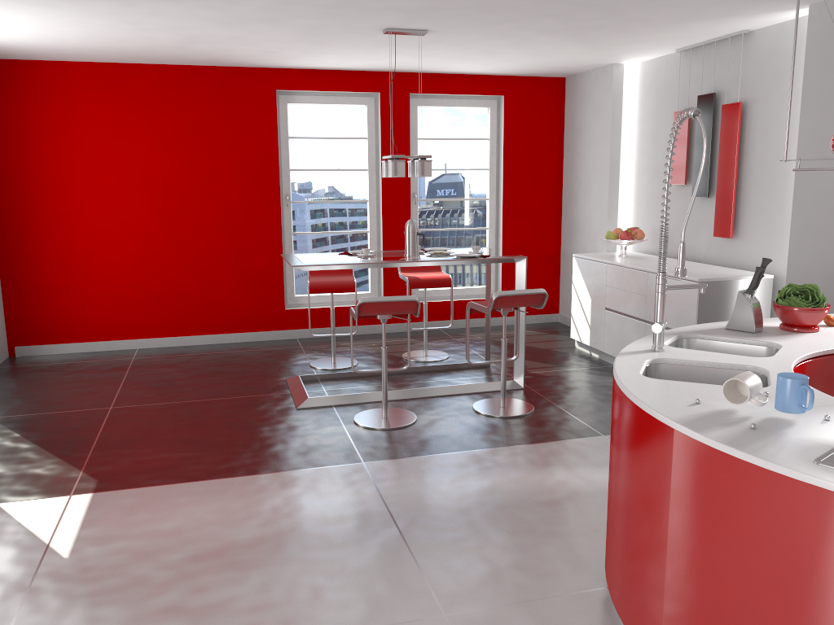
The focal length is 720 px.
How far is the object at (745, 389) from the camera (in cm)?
211.4
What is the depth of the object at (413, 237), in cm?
538.6
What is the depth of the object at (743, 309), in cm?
322.0
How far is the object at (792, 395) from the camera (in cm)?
203.5
